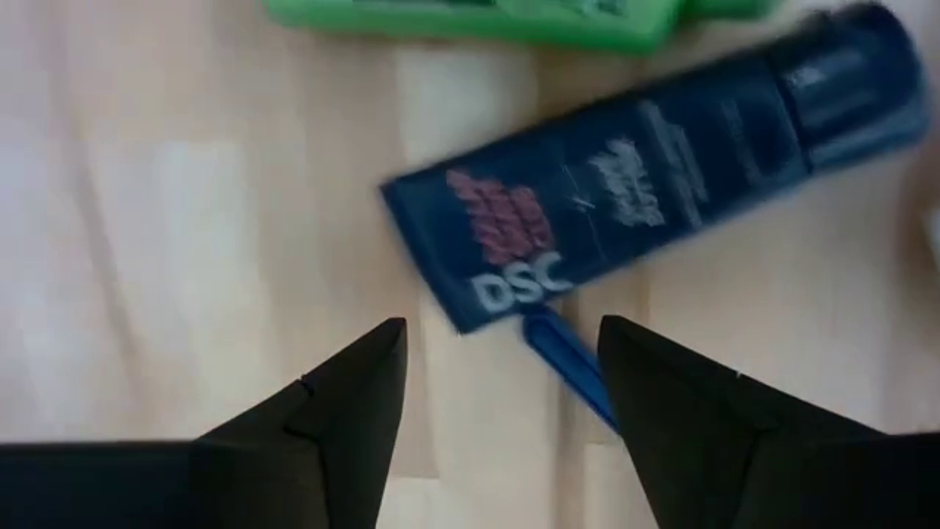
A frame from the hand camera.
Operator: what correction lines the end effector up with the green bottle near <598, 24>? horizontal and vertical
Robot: The move is 1.3 cm to the right and 6.5 cm up.
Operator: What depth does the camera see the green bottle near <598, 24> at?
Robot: I'd say 8.4 cm.
